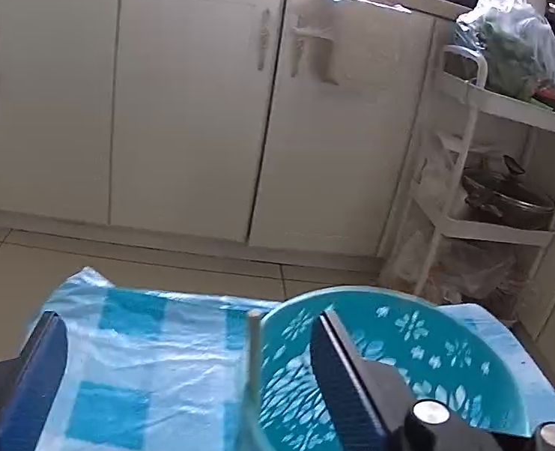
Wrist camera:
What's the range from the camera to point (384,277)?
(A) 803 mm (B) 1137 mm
(B)

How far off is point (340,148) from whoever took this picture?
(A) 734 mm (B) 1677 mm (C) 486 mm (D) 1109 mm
(D)

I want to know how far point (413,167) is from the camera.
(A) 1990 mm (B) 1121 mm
(B)

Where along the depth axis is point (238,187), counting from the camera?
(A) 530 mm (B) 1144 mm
(B)

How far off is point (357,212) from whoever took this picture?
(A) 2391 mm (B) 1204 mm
(B)

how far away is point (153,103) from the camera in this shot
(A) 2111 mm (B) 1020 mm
(B)

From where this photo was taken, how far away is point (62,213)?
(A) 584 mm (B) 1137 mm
(B)

